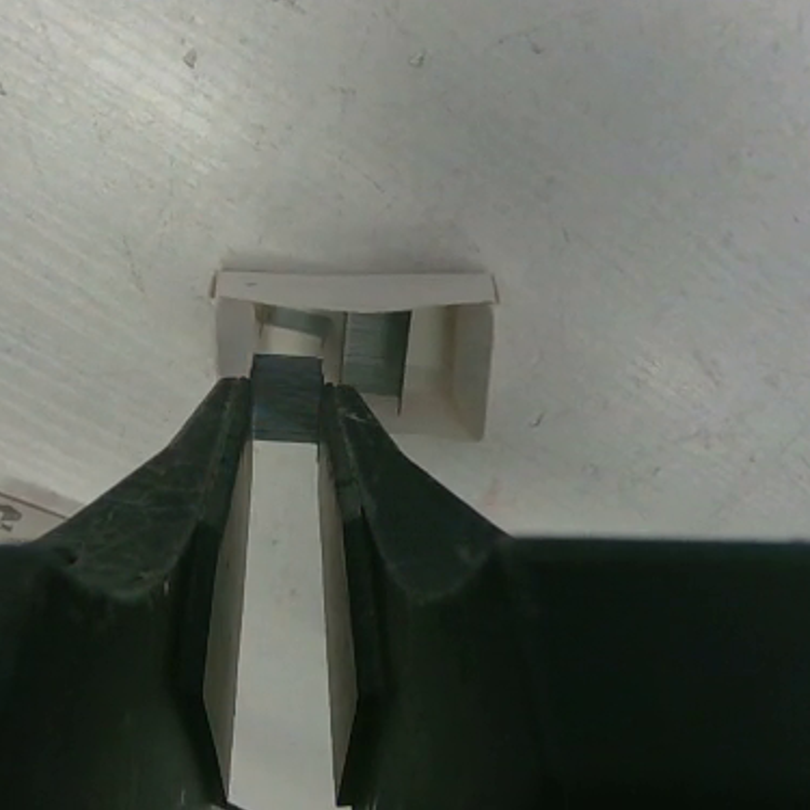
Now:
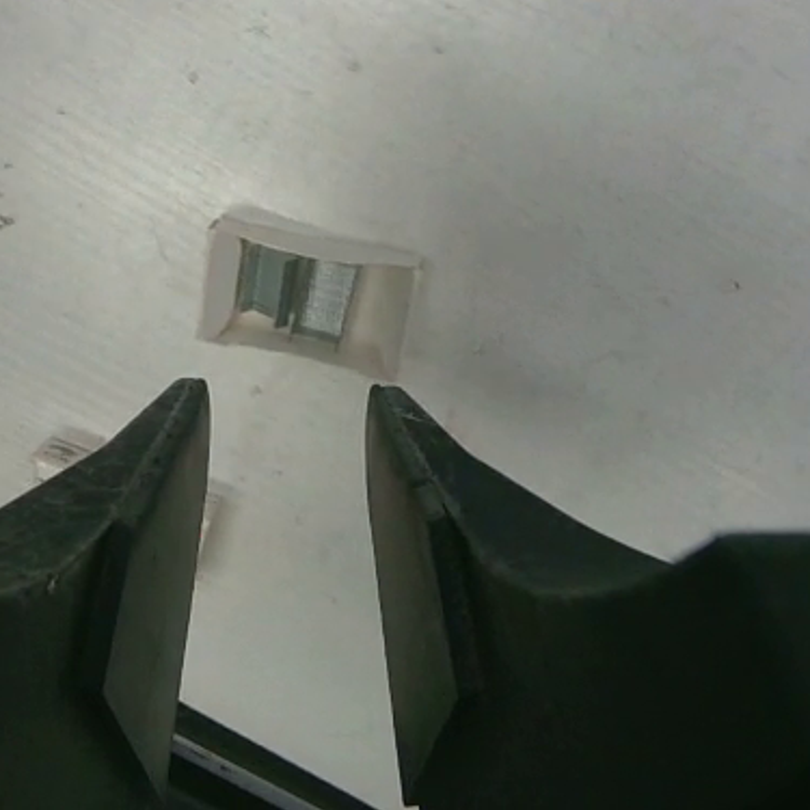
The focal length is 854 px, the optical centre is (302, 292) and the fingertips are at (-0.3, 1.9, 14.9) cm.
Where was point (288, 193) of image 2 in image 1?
[316, 224]
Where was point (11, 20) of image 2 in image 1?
out of view
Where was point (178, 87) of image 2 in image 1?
[168, 70]
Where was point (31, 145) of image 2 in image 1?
out of view
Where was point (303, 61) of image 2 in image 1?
[347, 49]
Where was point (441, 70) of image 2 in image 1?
[538, 77]
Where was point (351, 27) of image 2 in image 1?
[418, 6]
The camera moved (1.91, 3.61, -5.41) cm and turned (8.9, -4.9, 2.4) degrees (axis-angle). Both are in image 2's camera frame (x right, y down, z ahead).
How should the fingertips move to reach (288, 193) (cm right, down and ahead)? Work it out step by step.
Match in image 1: (316, 224)
Lens distortion: small
Corrected for the turn = (316, 224) rotated by (-8.9, 4.9, -2.4) degrees = (389, 355)
Shift in y = 355 - 193 = 162 px
Pixels from centre = 355 - 292 = 63 px
Depth = (focal length · move down - pixels from centre · move ahead) / shift = (854 · 3.61 - 63 · (-5.41)) / 162 = (3082.94 - (-340.83)) / 162 = 3423.77 / 162 = 21.1 cm
Right of the camera = (x - centre x) · depth / focal length = (288 - 302) · 21.1 / 854 = -0.3 cm
Down from the camera = (y - centre y) · depth / focal length = (193 - 292) · 21.1 / 854 = -2.4 cm
Offset = (right, down, depth) - fingertips = (-0.3, -2.4, 21.1) - (-0.3, 1.9, 14.9) = (0.0, -4.3, 6.2) cm
Between the fingers? no
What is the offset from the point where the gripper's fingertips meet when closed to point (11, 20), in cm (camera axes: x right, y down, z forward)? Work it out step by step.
Match in image 1: out of view, so can't triangulate
Depth by eye ≈ 21.3 cm
Right of the camera = (x - centre x) · depth / focal length = (11 - 302) · 21.3 / 854 = -7.3 cm
Down from the camera = (y - centre y) · depth / focal length = (20 - 292) · 21.3 / 854 = -6.8 cm
Offset = (right, down, depth) - fingertips = (-7.3, -6.8, 21.3) - (-0.3, 1.9, 14.9) = (-7.0, -8.7, 6.4) cm
Between the fingers? no
